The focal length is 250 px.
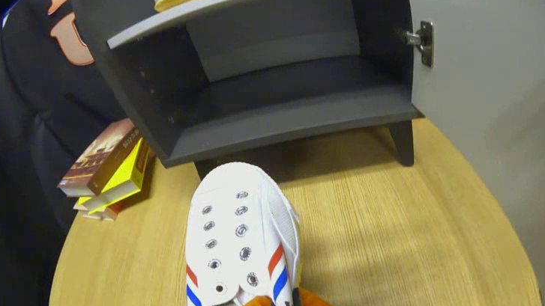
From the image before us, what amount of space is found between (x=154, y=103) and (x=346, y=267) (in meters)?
0.337

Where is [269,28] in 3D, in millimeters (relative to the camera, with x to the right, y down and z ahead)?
(-10, -279, 416)

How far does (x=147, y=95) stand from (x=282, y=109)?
0.181 metres

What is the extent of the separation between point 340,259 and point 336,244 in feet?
0.076

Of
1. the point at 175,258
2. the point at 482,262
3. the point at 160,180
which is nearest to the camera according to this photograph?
the point at 482,262

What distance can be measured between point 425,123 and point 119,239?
61.9cm

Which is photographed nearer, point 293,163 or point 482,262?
point 482,262

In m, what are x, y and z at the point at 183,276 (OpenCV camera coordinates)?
(-0.130, 0.191, 0.286)

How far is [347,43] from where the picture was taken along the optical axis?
0.431m

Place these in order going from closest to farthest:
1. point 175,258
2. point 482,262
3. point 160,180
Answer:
point 482,262
point 175,258
point 160,180

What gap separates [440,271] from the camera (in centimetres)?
20.1

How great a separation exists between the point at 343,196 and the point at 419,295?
185mm

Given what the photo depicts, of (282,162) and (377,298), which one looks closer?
(377,298)

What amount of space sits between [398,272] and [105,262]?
1.560 feet

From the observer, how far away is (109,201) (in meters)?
0.413

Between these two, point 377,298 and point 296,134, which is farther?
point 296,134

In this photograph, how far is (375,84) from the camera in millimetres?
325

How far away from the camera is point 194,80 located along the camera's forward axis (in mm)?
427

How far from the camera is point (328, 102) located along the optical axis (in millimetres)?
316

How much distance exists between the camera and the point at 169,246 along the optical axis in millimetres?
334

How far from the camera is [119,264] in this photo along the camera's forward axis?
1.059ft

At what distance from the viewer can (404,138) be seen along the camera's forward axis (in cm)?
30.6

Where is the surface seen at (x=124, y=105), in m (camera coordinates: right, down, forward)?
(-0.170, -0.071, 0.243)
